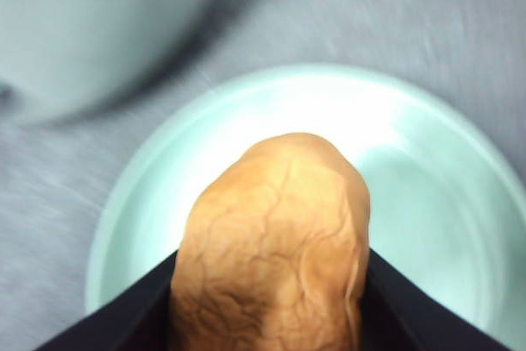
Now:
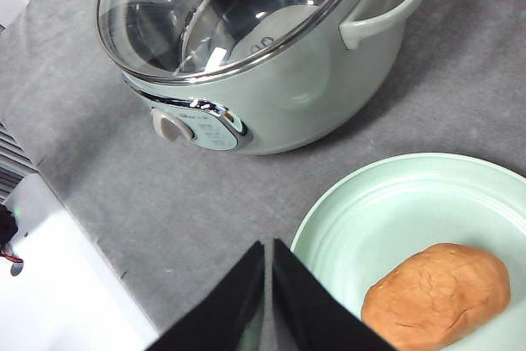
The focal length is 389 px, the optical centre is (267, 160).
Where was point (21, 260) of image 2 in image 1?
out of view
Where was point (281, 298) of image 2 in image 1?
on the gripper
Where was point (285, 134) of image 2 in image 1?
[61, 75]
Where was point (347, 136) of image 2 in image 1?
[175, 75]
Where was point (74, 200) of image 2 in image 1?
out of view
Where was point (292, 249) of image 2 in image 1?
[98, 248]
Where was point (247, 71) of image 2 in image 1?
out of view
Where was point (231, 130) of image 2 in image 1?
out of view
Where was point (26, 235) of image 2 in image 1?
out of view
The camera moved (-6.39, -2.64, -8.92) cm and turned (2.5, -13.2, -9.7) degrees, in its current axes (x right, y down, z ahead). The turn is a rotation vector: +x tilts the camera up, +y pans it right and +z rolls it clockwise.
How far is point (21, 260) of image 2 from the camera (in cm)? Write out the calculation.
In image 1: out of view, so can't triangulate
Estimated depth ≈ 44.0 cm
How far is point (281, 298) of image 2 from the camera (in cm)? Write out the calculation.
In image 1: it moves with the camera, so can't triangulate
Estimated depth ≈ 9.3 cm
